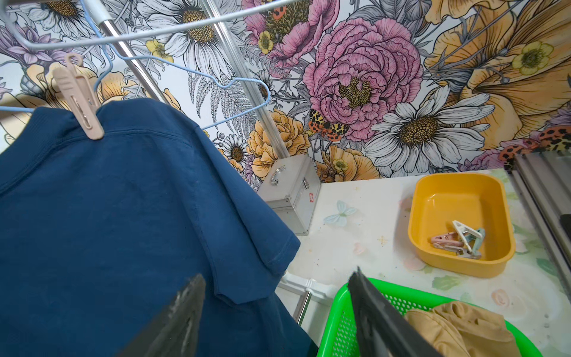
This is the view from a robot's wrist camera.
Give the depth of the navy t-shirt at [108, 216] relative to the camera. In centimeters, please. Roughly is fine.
22 centimeters

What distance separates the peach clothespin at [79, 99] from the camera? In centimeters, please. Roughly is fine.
18 centimeters

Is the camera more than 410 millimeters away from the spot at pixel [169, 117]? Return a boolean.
false

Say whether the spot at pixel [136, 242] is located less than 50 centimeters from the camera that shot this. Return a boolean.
true

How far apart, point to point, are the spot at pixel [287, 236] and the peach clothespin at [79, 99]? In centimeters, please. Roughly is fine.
26 centimeters

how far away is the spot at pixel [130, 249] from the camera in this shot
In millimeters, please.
236 millimeters

